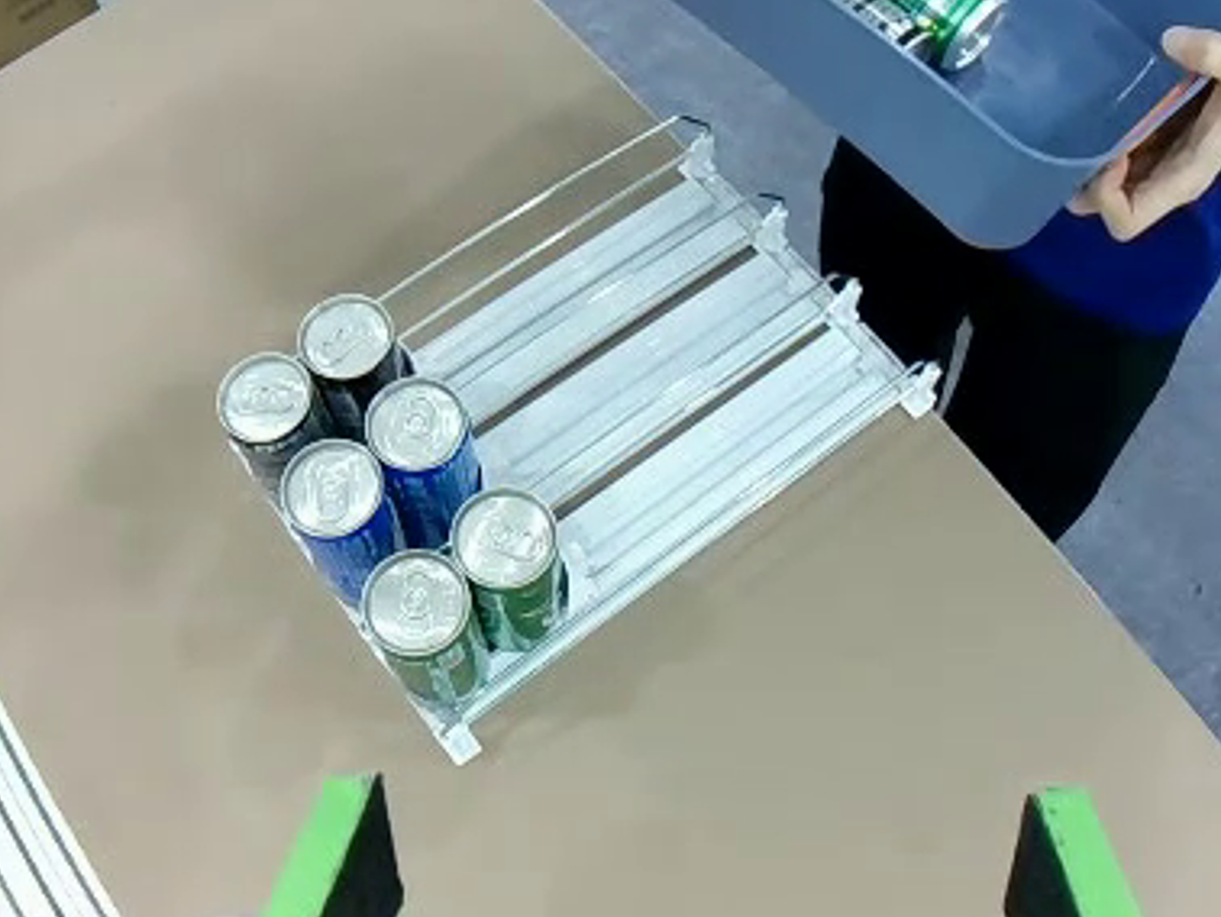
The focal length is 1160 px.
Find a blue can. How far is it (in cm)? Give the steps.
Position in the image: (337, 508)
Opposite edges: (305, 543), (387, 491)
Apparent span = √((387 - 305)² + (543 - 491)²) = 97 px
Real span ≈ 4.8 cm
Depth = focal length · real span / apparent span = 1160 · 4.8 / 97 = 57.4 cm
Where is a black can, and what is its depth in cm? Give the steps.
Position in the image: (350, 353)
Opposite edges: (317, 383), (398, 343)
Apparent span = √((398 - 317)² + (383 - 343)²) = 90 px
Real span ≈ 4.8 cm
Depth = focal length · real span / apparent span = 1160 · 4.8 / 90 = 61.9 cm
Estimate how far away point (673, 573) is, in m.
0.693
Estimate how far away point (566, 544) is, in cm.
68.9
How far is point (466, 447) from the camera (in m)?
0.576
